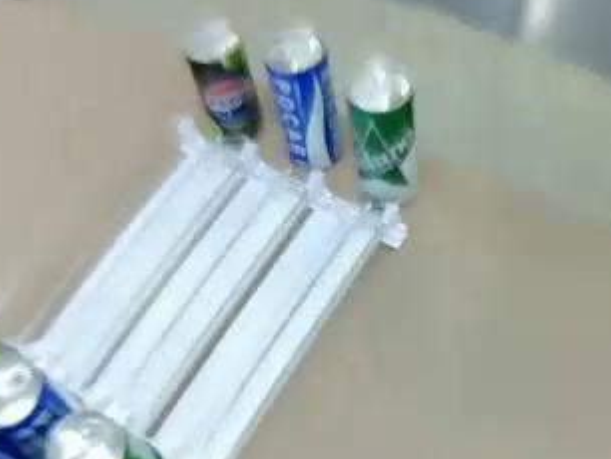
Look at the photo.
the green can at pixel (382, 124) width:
4.8 centimetres
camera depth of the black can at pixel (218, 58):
57.7 centimetres
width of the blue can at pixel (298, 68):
4.7 centimetres
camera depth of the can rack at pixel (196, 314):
59.9 centimetres
